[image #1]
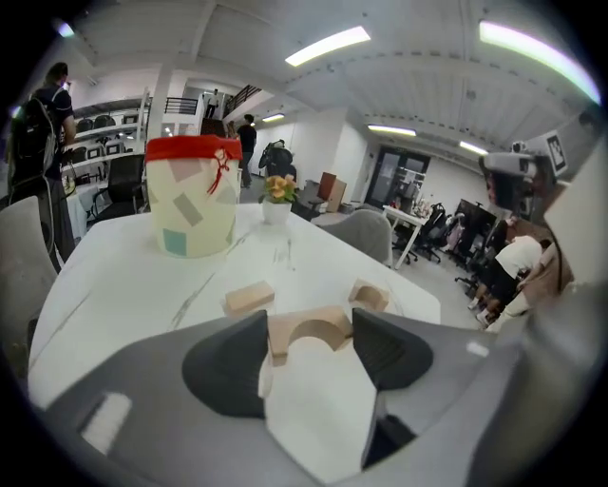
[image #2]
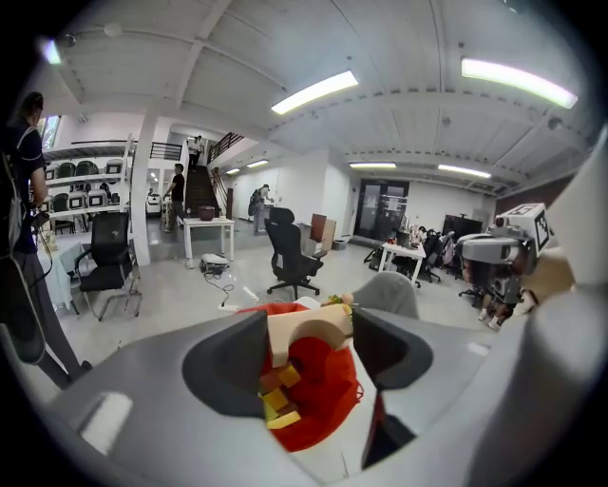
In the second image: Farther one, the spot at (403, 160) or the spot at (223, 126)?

the spot at (403, 160)

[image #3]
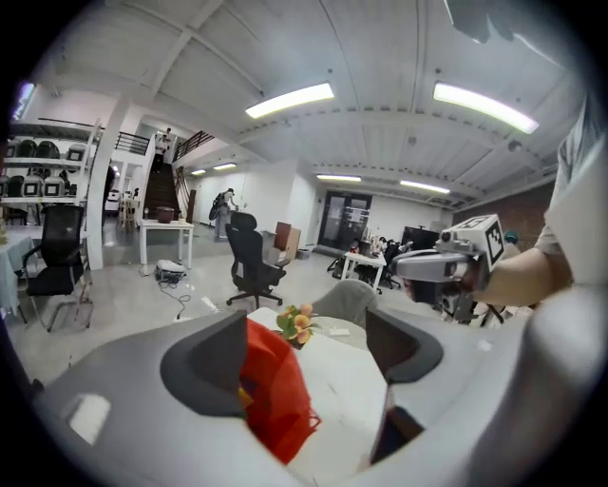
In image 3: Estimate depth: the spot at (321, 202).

approximately 211.8 in

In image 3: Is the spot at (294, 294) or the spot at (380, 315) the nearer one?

the spot at (380, 315)

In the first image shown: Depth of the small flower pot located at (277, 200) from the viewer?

approximately 15.9 in

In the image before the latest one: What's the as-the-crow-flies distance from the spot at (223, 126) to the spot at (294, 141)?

approximately 69.9 in

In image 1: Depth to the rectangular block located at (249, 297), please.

approximately 7.0 in

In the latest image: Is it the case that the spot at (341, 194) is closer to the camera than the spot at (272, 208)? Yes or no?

no

